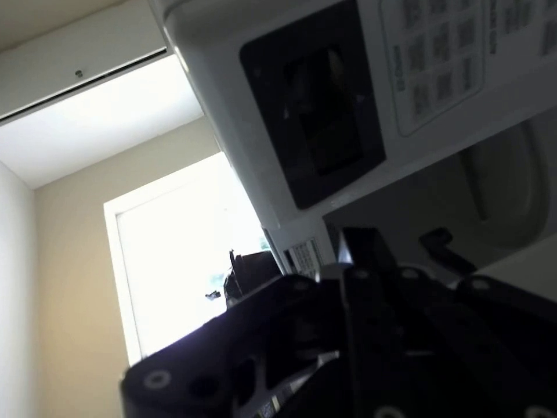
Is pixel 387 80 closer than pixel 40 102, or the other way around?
pixel 387 80

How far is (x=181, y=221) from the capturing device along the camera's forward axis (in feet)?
6.16

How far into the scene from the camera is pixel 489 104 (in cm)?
20.1

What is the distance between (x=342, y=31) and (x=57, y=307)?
6.275ft

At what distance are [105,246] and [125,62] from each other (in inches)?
30.23

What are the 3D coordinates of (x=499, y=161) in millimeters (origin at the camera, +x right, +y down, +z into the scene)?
(235, -50, 453)

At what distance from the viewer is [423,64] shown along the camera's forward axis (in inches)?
6.97

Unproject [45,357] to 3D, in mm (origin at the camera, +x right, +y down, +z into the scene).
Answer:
(-916, 586, 1682)

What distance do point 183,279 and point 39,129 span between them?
33.44 inches

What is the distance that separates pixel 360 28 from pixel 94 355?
1.80 meters

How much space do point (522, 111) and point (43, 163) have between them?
6.723ft

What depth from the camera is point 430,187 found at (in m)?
0.57

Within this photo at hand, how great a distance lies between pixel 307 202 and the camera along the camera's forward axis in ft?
0.65

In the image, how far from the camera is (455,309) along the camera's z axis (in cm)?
10.2

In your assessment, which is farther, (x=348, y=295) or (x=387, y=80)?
(x=387, y=80)

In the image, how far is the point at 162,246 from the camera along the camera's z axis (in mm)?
1844

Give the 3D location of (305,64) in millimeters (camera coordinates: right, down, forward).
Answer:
(10, -55, 161)

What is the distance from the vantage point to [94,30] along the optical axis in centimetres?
184.8

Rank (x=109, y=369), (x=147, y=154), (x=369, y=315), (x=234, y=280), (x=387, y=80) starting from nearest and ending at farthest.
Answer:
(x=369, y=315) → (x=387, y=80) → (x=234, y=280) → (x=109, y=369) → (x=147, y=154)

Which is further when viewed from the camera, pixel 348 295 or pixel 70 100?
pixel 70 100

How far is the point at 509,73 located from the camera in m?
0.19

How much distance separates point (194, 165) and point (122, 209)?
38.2 cm

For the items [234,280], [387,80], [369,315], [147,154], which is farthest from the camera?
[147,154]
